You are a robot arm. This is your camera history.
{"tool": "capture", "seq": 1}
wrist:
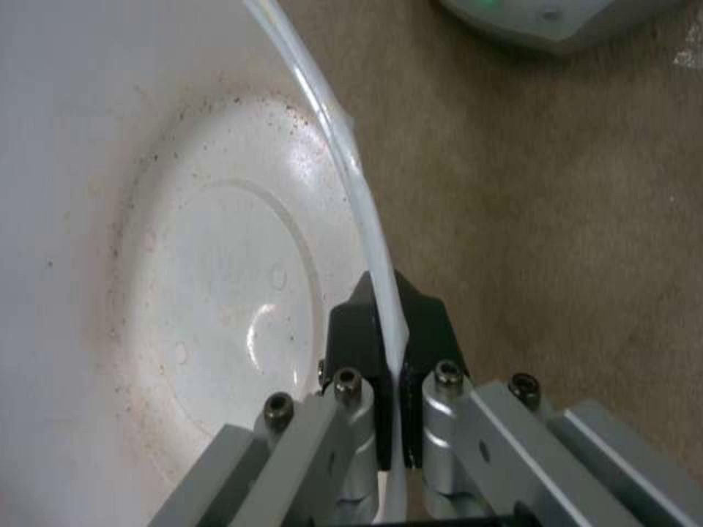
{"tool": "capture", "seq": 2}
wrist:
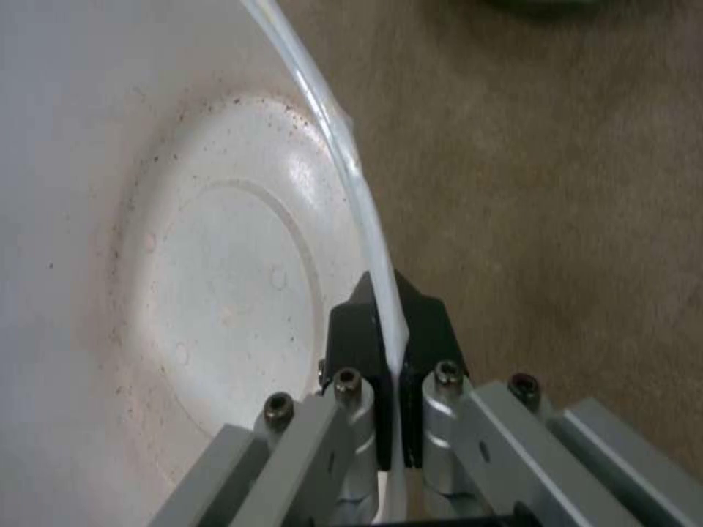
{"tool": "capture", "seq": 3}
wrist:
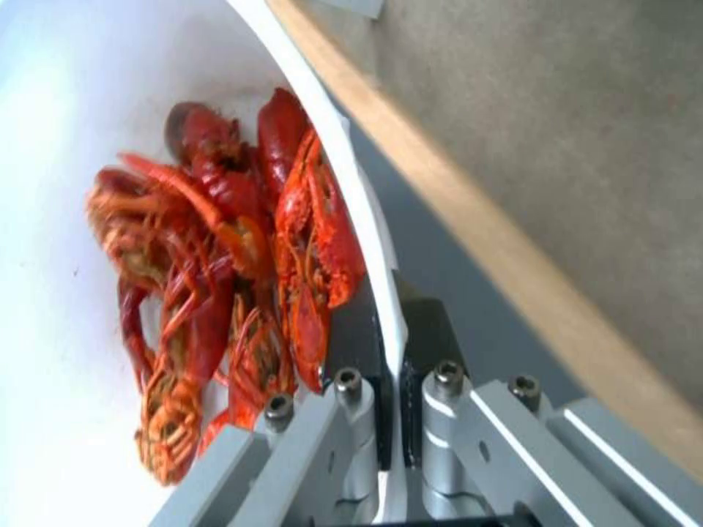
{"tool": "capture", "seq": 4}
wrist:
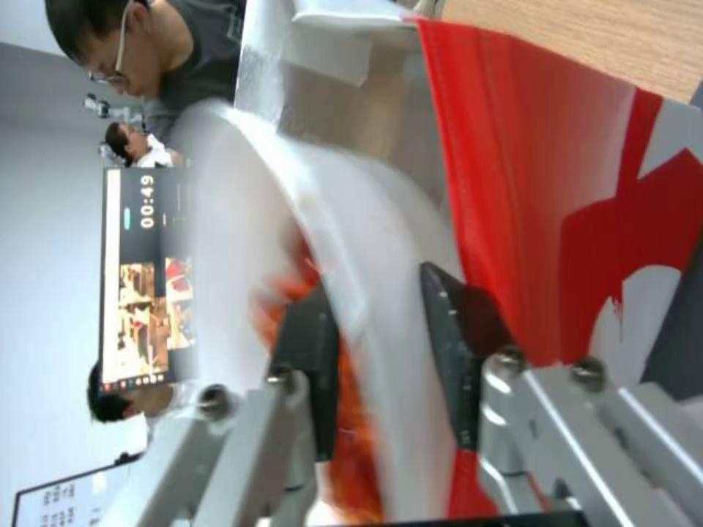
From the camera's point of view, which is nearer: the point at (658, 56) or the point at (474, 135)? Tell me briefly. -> The point at (474, 135).
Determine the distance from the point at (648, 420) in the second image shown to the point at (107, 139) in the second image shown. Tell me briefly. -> That's roughly 820 mm.
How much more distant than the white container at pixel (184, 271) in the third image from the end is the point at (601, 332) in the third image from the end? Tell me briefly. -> My estimate is 416 mm.
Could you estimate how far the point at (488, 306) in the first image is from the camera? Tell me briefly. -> Looks like 725 mm.
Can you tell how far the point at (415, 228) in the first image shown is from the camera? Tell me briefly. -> Close to 781 mm.
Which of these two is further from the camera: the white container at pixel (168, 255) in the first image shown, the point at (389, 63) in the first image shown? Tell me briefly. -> The point at (389, 63) in the first image shown is more distant.
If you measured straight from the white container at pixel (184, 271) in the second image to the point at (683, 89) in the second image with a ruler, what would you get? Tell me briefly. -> Estimated: 694 mm.
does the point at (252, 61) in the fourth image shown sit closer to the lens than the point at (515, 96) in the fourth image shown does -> No.
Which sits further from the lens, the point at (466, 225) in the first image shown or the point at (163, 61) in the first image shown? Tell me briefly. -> That would be the point at (466, 225) in the first image shown.
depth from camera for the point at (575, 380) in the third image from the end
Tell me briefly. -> It's 661 mm away.
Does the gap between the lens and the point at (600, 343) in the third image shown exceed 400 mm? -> No.
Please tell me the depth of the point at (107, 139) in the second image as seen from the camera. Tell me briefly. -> I'd estimate 194 mm.
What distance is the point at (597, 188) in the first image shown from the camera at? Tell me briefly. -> I'd estimate 607 mm.
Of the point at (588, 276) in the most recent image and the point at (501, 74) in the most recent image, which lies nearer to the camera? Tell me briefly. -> The point at (501, 74) in the most recent image is in front.
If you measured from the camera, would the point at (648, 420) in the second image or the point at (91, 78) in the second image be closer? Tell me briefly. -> The closer one is the point at (91, 78) in the second image.
